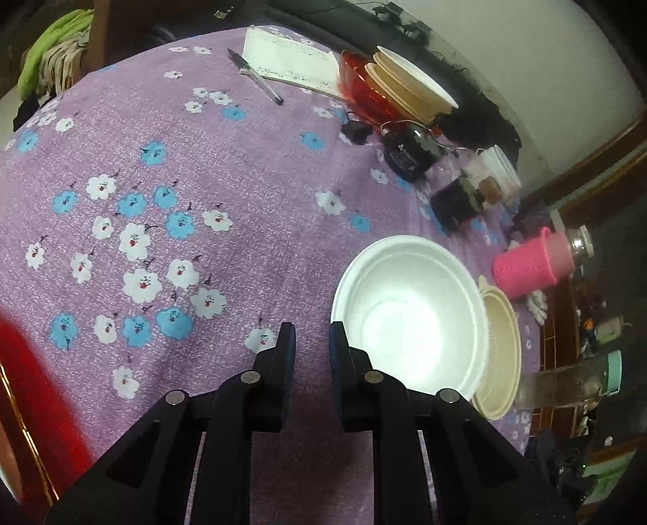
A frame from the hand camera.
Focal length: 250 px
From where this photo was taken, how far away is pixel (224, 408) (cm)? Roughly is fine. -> Approx. 6 cm.
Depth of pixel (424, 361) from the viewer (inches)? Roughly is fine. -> Approx. 7 in.
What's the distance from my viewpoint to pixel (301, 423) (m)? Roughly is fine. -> Approx. 0.13 m.
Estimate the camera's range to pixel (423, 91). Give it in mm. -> Approx. 234 mm.
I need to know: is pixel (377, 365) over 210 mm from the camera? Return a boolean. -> False
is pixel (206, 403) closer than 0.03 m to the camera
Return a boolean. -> False
